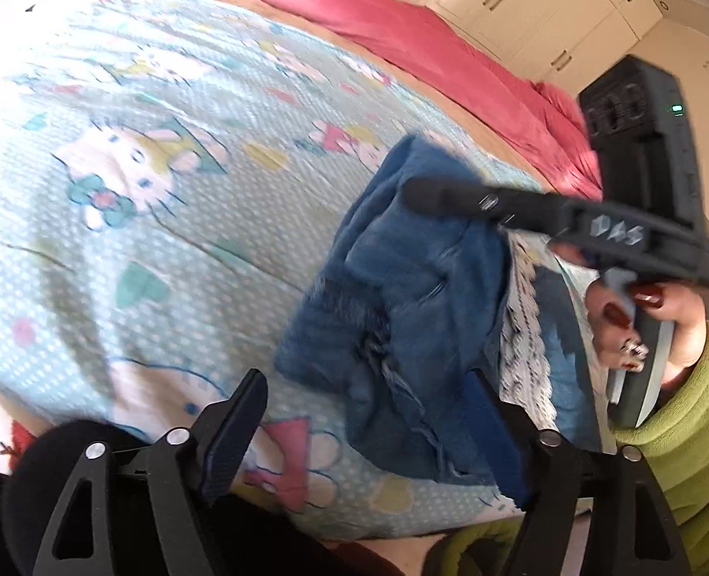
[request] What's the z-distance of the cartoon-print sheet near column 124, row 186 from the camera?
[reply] 13.6 cm.
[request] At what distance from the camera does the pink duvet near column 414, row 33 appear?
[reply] 55.9 cm.
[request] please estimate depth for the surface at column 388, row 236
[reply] 12.5 cm.
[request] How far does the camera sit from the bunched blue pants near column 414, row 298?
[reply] 13.0 cm.
